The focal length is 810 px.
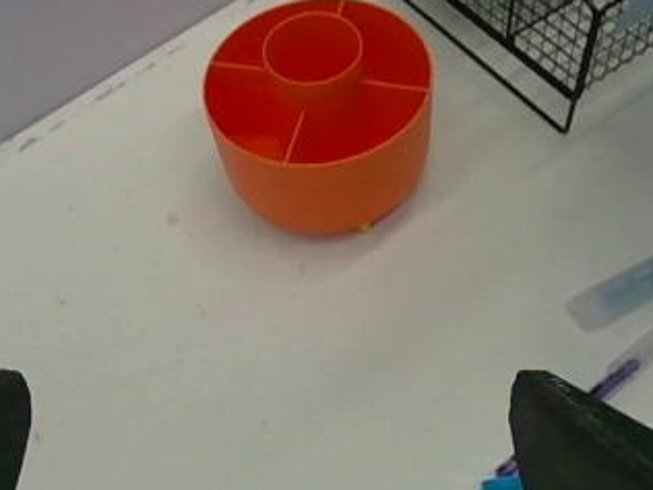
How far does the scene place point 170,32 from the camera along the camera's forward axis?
0.69 metres

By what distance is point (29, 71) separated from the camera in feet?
2.04

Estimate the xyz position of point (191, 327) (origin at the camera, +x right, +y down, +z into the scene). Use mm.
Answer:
(-91, 56, 537)

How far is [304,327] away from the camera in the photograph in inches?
20.86

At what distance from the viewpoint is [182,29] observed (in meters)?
0.69

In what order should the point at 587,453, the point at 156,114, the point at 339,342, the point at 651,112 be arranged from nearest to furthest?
the point at 587,453 → the point at 339,342 → the point at 651,112 → the point at 156,114

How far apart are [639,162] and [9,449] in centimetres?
53.1

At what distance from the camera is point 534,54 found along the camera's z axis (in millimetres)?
645

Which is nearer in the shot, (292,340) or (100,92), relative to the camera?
(292,340)

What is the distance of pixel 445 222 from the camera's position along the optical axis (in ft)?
1.86

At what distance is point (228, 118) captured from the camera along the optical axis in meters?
0.54

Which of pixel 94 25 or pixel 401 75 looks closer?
pixel 401 75

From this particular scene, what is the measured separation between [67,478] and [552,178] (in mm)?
384

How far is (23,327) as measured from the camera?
0.55m

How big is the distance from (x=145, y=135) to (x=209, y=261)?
134 mm

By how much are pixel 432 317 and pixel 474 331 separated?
2.8cm

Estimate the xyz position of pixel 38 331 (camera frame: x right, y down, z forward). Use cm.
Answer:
(-19.8, 6.0, 54.5)

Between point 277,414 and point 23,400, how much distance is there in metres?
0.36

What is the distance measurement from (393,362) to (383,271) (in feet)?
0.22

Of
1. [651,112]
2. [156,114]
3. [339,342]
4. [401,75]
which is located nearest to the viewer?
[339,342]

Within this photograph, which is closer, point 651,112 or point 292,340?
point 292,340

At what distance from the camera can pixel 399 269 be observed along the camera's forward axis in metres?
0.55

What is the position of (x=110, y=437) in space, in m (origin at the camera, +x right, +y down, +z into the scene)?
(-0.137, 0.121, 0.499)
